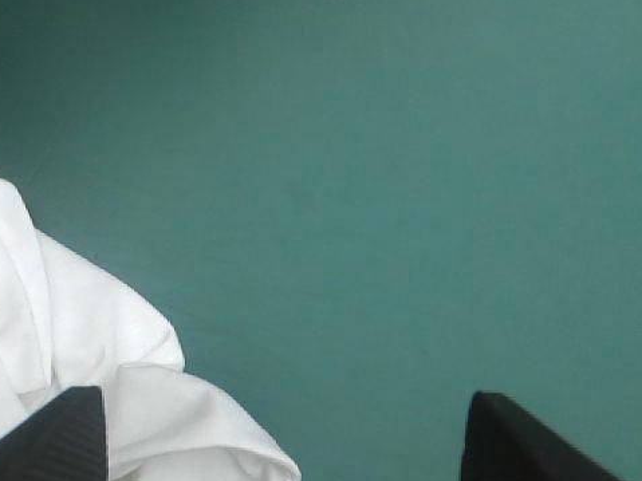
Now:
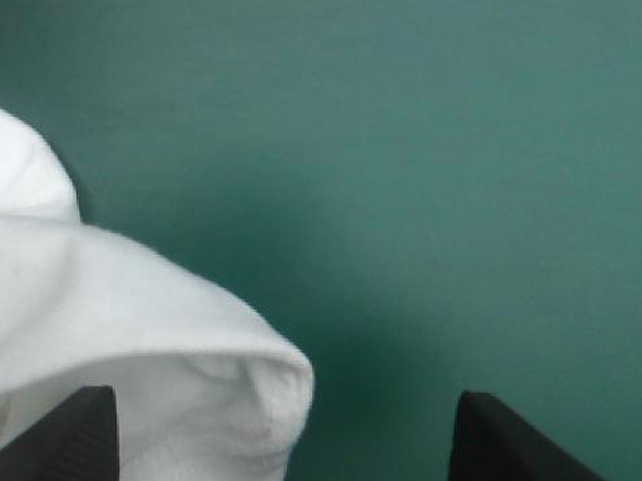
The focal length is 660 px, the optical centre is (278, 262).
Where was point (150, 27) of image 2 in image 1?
[242, 280]
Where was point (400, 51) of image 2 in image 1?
[366, 322]
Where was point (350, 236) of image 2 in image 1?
[323, 415]
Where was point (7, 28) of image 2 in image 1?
[169, 263]
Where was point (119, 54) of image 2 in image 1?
[223, 290]
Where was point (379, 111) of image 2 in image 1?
[351, 351]
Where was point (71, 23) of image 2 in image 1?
[202, 269]
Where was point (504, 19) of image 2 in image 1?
[421, 319]
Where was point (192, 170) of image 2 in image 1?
[246, 359]
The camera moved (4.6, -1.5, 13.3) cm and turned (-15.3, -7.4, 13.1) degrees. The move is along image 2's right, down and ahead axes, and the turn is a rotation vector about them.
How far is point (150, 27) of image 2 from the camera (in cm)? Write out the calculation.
Same point in image 1: (242, 280)
Lens distortion: small
Corrected for the turn = (242, 280) rotated by (15.3, 7.4, -13.1) degrees = (312, 100)
Parallax in x = 312 - 150 = 162 px
Pixels from centre = 312 - 278 = 34 px
Depth = (focal length * move right - pixels from centre * move ahead) / parallax = (660 * 4.6 - 34 * 13.3) / 162 = (3036 - 452.2) / 162 = 2583.8 / 162 = 15.9 cm
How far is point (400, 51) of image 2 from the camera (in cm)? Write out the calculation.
Same point in image 1: (366, 322)
Lens distortion: small
Corrected for the turn = (366, 322) rotated by (15.3, 7.4, -13.1) degrees = (448, 112)
Parallax in y = 112 - 51 = 61 px
Pixels from centre = 112 - 262 = -150 px
Depth = (focal length * move down - pixels from centre * move ahead) / parallax = (660 * (-1.5) - (-150) * 13.3) / 61 = (-990 - (-1995)) / 61 = 1005 / 61 = 16.5 cm
